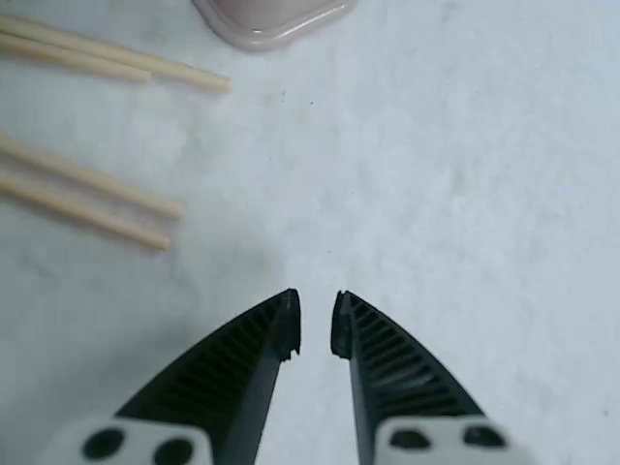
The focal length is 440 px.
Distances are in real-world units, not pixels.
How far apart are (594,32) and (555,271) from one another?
0.439ft

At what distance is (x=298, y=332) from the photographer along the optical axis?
0.403 feet

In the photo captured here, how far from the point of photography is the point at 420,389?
0.092m

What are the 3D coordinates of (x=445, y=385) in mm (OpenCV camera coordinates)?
(26, 32, 93)

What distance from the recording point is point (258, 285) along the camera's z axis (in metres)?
0.143

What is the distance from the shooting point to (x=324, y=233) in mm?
154

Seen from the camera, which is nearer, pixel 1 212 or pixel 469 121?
pixel 1 212

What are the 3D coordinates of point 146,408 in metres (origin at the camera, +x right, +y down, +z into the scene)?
(-0.033, 0.033, 0.082)

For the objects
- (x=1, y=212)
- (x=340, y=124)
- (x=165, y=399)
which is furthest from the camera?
(x=340, y=124)

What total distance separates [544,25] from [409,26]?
0.079m

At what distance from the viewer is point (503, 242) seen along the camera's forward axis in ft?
0.590

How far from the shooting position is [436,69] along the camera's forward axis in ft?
0.608

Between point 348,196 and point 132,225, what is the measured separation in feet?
0.241

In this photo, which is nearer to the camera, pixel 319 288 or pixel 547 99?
pixel 319 288

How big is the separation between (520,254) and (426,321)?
0.054 meters

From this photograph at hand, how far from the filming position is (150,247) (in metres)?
0.135

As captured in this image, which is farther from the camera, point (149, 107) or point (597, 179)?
point (597, 179)

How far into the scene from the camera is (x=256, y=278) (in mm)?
143

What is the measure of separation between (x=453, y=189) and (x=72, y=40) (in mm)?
144

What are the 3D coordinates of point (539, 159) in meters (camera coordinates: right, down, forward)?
(0.097, -0.033, 0.195)

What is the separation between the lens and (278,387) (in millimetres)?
139

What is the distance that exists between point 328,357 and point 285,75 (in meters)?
0.102

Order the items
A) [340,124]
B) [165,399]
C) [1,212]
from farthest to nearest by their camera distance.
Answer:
[340,124] → [1,212] → [165,399]
